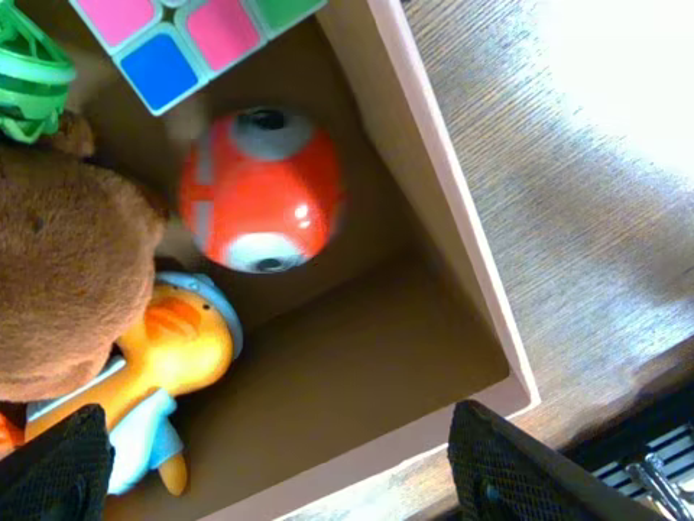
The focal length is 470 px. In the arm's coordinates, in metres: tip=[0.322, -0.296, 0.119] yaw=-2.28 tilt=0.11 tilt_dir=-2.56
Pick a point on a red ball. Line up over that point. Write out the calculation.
Red ball: pixel (262, 194)
Spot straight below the gripper: (260, 257)
Offset right in the picture ~ 0.001 m
Offset up in the picture ~ 0.022 m
Picture right, in the arm's axes = (cos(yaw), sin(yaw)) = (cos(-2.28), sin(-2.28)) = (-0.651, -0.759)
Picture up, in the arm's axes = (-sin(yaw), cos(yaw)) = (0.759, -0.651)
Move = offset right * picture right + offset up * picture up = 0.001 * (-0.651, -0.759) + 0.022 * (0.759, -0.651) = (0.016, -0.015) m
Goal = tip + move = (0.322, -0.296) + (0.016, -0.015) = (0.338, -0.311) m
Distance to move = sqrt(0.016**2 + (-0.015)**2) = 0.022 m
Lined up to begin with (within 0.02 m)? 0.022 >= 0.02, so no
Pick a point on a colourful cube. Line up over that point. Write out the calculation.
Colourful cube: pixel (175, 41)
Spot straight below the gripper: (260, 257)
Offset right in the picture ~ -0.021 m
Offset up in the picture ~ 0.068 m
Picture right, in the arm's axes = (cos(yaw), sin(yaw)) = (cos(-2.28), sin(-2.28)) = (-0.651, -0.759)
Picture up, in the arm's axes = (-sin(yaw), cos(yaw)) = (0.759, -0.651)
Move = offset right * picture right + offset up * picture up = -0.021 * (-0.651, -0.759) + 0.068 * (0.759, -0.651) = (0.065, -0.028) m
Goal = tip + move = (0.322, -0.296) + (0.065, -0.028) = (0.387, -0.324) m
Distance to move = sqrt(0.065**2 + (-0.028)**2) = 0.071 m
Lined up to begin with (within 0.02 m)? 0.071 >= 0.02, so no
